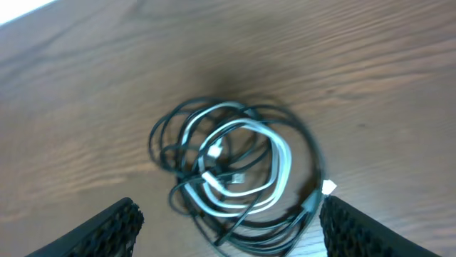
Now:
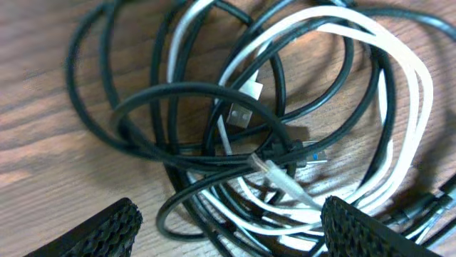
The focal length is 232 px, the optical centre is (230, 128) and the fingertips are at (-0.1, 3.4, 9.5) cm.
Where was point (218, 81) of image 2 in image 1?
[201, 145]
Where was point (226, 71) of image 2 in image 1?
[205, 141]
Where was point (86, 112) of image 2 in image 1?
[153, 154]
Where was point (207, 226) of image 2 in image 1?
[189, 208]
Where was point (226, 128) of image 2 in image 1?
[205, 165]
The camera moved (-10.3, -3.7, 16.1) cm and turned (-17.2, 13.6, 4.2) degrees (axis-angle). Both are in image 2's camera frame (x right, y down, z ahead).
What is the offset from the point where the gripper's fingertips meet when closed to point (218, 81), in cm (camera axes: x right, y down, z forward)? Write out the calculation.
In image 1: (201, 145)
Lens distortion: small
Corrected for the turn = (201, 145) rotated by (17.2, -13.6, -4.2) degrees = (139, 77)
Shift in x = 139 - 218 = -79 px
Pixels from centre = 139 - 230 = -91 px
Depth = (focal length * move right - pixels from centre * move ahead) / shift = (232 * (-10.3) - (-91) * 16.1) / (-79) = (-2389.6 - (-1465.1)) / (-79) = -924.5 / (-79) = 11.7 cm
Right of the camera = (x - centre x) * depth / focal length = (218 - 230) * 11.7 / 232 = -0.6 cm
Down from the camera = (y - centre y) * depth / focal length = (81 - 128) * 11.7 / 232 = -2.4 cm
From the fingertips = (right, down, depth) - fingertips = (-0.6, -2.4, 11.7) - (-0.1, 3.4, 9.5) = (-0.5, -5.8, 2.2) cm
If I closed now, would that point be between the fingertips? no
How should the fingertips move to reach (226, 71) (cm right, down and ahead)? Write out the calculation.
In image 1: (205, 141)
Lens distortion: small
Corrected for the turn = (205, 141) rotated by (17.2, -13.6, -4.2) degrees = (143, 73)
Shift in x = 143 - 226 = -83 px
Pixels from centre = 143 - 230 = -87 px
Depth = (focal length * move right - pixels from centre * move ahead) / shift = (232 * (-10.3) - (-87) * 16.1) / (-83) = (-2389.6 - (-1400.7)) / (-83) = -988.9 / (-83) = 11.9 cm
Right of the camera = (x - centre x) * depth / focal length = (226 - 230) * 11.9 / 232 = -0.2 cm
Down from the camera = (y - centre y) * depth / focal length = (71 - 128) * 11.9 / 232 = -2.9 cm
From the fingertips = (right, down, depth) - fingertips = (-0.2, -2.9, 11.9) - (-0.1, 3.4, 9.5) = (-0.1, -6.3, 2.4) cm
If I closed now, would that point be between the fingertips? no
